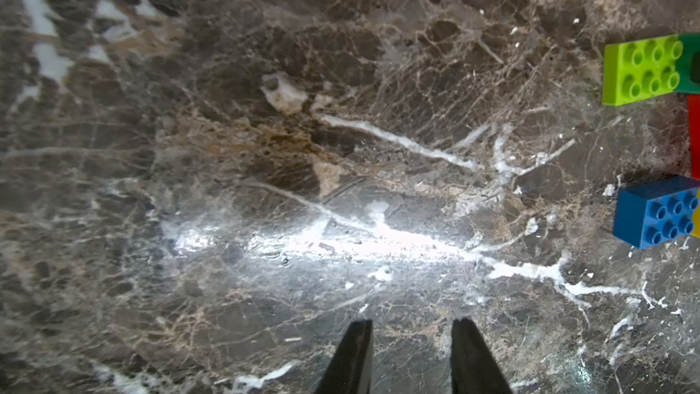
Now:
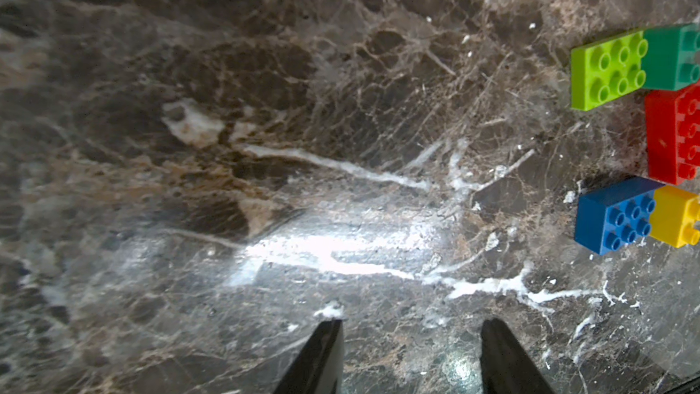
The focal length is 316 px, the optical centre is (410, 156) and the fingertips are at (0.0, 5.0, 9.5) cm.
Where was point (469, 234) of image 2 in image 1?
[509, 216]
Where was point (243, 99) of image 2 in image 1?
[324, 75]
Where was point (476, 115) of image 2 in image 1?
[521, 102]
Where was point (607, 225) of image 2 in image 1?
[647, 219]
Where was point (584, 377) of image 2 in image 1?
[620, 381]
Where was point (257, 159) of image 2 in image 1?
[331, 128]
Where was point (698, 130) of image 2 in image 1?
out of view
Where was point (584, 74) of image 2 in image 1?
[616, 69]
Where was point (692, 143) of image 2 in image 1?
out of view
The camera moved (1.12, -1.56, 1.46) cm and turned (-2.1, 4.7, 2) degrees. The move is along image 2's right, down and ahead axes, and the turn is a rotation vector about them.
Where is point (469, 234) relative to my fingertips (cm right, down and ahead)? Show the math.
In image 1: (509, 216)
Lens distortion: small
With the camera's turn undone = (509, 216) rotated by (2.1, -4.7, -2) degrees = (482, 200)
Shift in y = 200 - 234 = -34 px
Pixels from centre = 200 - 156 = 44 px
Depth = (focal length · move down - pixels from centre · move ahead) / shift = (316 · (-1.56) - 44 · 1.46) / (-34) = (-492.96 - 64.24) / (-34) = -557.2 / (-34) = 16.4 cm
Right of the camera ≈ 3.0 cm
Down from the camera ≈ 3.8 cm
Offset = (right, down, depth) - fingertips = (3.0, 3.8, 16.4) - (0.0, 5.0, 9.5) = (3.0, -1.2, 6.9) cm
Between the fingers? no
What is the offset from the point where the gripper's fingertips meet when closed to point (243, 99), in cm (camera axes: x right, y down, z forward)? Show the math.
In image 1: (324, 75)
Lens distortion: small
With the camera's turn undone = (324, 75) rotated by (2.1, -4.7, -2) degrees = (291, 64)
Shift in x = 291 - 243 = 48 px
Pixels from centre = 291 - 410 = -119 px
Depth = (focal length · move right - pixels from centre · move ahead) / shift = (316 · 1.12 - (-119) · 1.46) / 48 = (353.92 - (-173.74)) / 48 = 527.66 / 48 = 11.0 cm
Right of the camera ≈ -5.8 cm
Down from the camera ≈ -1.8 cm
Offset = (right, down, depth) - fingertips = (-5.8, -1.8, 11.0) - (0.0, 5.0, 9.5) = (-5.8, -6.8, 1.5) cm
Between the fingers? no
